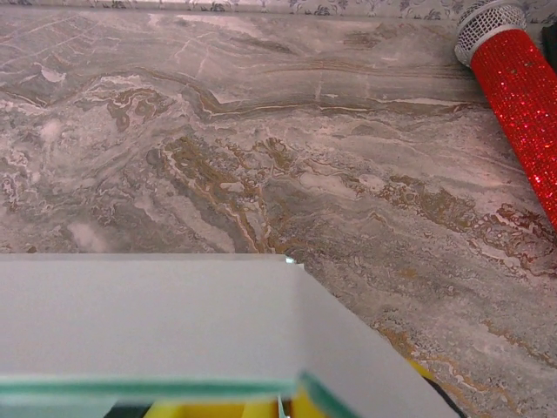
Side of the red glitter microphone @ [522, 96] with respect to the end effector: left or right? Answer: Right.
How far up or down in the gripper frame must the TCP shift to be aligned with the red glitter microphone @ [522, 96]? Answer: 4.5 cm up.
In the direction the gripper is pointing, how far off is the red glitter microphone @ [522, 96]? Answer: About 15.9 cm.
